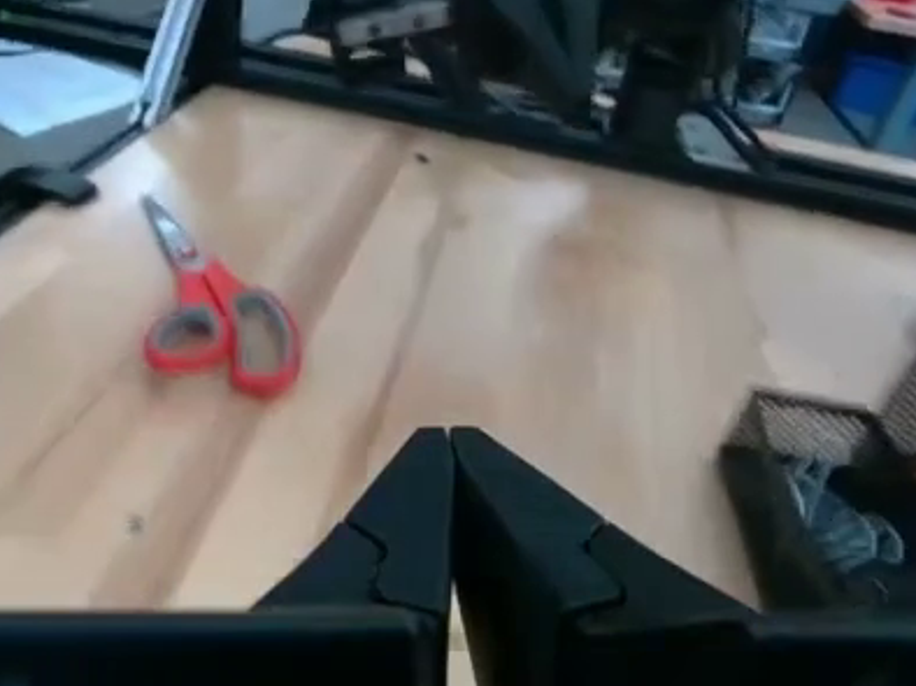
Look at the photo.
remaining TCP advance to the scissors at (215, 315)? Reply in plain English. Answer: Around 23.7 cm forward.
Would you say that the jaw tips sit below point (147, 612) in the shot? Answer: No.
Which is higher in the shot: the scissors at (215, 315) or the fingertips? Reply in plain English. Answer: The scissors at (215, 315) is higher in the shot.
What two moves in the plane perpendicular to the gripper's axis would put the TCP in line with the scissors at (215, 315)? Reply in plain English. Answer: Go 8.5 cm to the left and 6.3 cm down.
